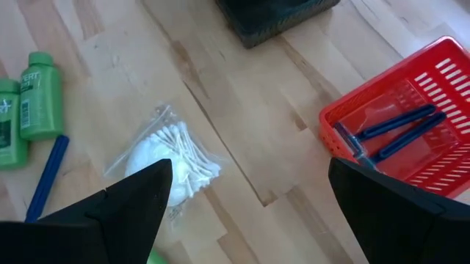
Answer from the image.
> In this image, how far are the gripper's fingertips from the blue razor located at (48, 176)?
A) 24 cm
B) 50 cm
A
